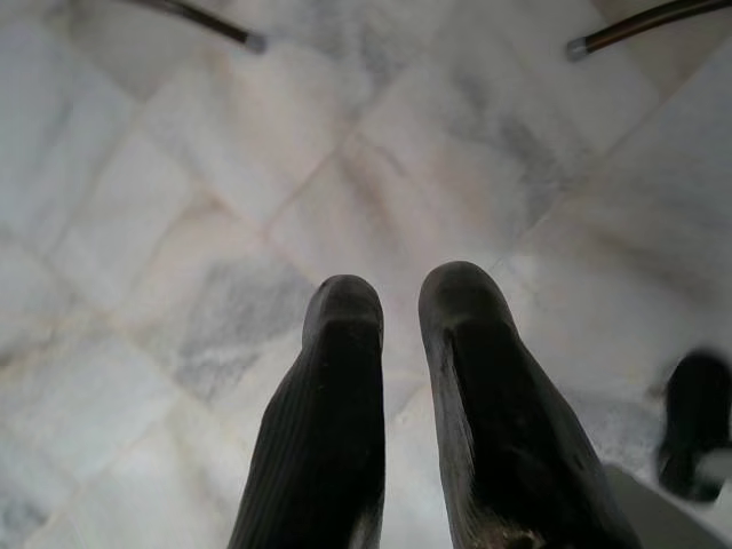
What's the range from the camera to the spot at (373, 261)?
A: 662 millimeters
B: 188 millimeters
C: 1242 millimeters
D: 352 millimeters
A

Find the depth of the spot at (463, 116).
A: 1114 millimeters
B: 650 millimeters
B

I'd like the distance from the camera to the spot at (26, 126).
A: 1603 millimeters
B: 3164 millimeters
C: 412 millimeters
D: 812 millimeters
D

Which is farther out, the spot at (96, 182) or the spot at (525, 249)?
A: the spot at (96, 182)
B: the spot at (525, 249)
A

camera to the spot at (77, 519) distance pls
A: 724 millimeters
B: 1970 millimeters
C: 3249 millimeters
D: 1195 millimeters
A

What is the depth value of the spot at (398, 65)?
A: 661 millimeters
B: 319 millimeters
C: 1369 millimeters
A

